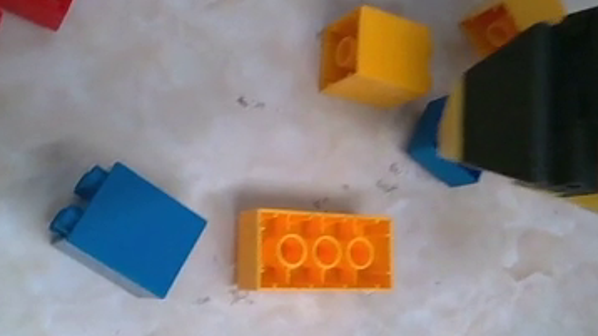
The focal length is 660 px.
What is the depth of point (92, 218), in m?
0.215
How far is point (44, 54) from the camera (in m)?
0.245
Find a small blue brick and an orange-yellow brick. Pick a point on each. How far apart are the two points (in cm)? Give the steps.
Small blue brick: pixel (425, 134), depth ~ 31.4 cm
Orange-yellow brick: pixel (309, 251), depth ~ 26.5 cm
Gap in the image plane ~ 7.6 cm
Depth gap = 31.4 - 26.5 = 4.9 cm
Distance = sqrt(gap in the image plane**2 + depth gap**2) = sqrt(7.6**2 + 4.9**2) = 9.0 cm
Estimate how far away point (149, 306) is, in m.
0.251
